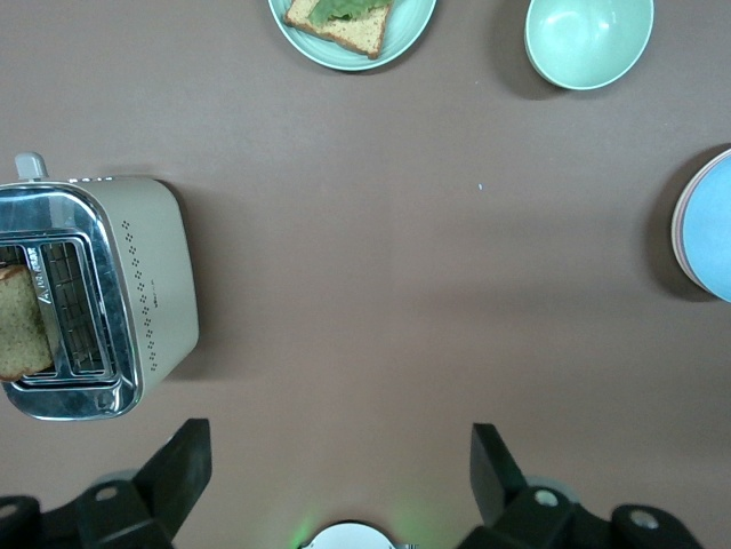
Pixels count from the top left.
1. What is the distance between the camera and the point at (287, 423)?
66.5 centimetres
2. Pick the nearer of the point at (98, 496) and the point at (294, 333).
The point at (98, 496)
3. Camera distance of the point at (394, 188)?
57.6 centimetres
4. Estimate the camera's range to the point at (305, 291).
61.3 centimetres
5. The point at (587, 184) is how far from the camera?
56.7 centimetres
